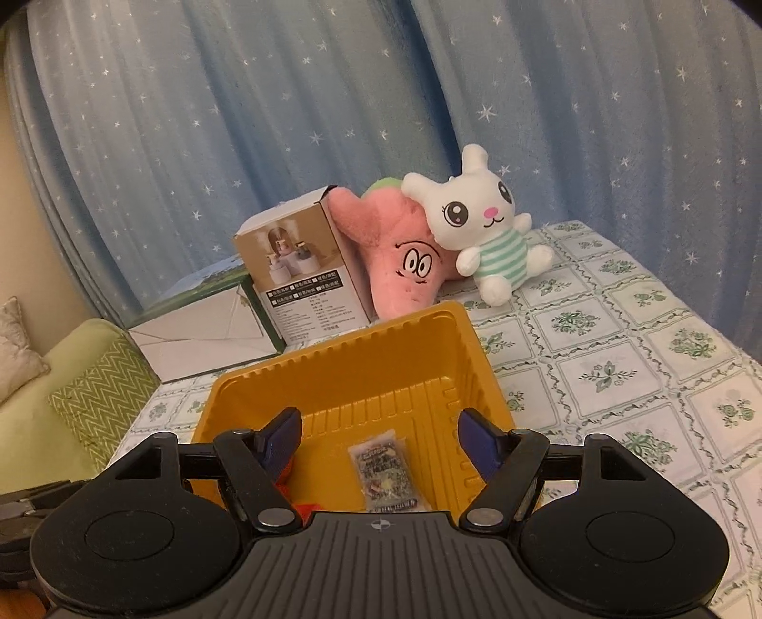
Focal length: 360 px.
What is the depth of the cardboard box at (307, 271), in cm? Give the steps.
Actual size: about 14.8 cm
Endpoints: (257, 292), (356, 251)
Size in the image = sqrt((356 - 257)^2 + (292 - 251)^2) = 107 px
Depth = focal length * actual size / size in the image = 360 * 14.8 / 107 = 49.8 cm
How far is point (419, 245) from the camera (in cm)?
43.9
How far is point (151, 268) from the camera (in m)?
1.036
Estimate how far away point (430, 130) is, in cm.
51.9
